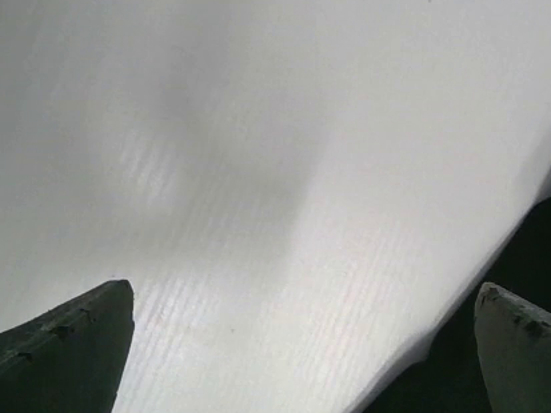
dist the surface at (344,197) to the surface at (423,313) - 0.073 m
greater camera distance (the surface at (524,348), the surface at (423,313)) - the surface at (423,313)
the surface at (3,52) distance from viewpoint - 0.200 m
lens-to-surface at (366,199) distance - 0.253 m
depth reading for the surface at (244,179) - 0.234 m
